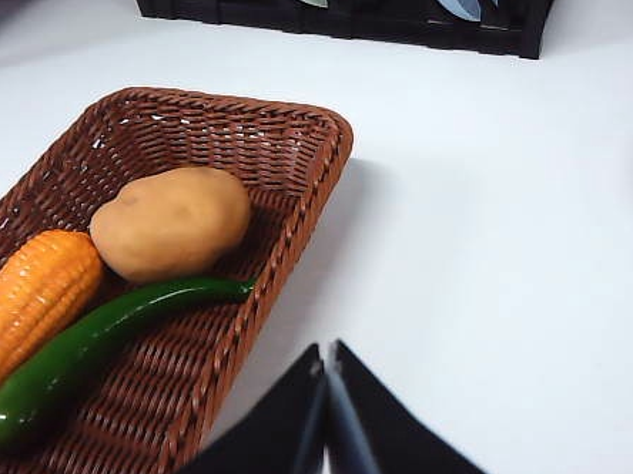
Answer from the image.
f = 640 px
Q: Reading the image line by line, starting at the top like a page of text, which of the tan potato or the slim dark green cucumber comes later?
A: the slim dark green cucumber
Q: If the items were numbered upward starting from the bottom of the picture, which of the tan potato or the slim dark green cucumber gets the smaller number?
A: the slim dark green cucumber
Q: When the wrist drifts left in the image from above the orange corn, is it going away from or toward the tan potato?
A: away from
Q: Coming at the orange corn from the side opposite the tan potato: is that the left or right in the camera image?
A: left
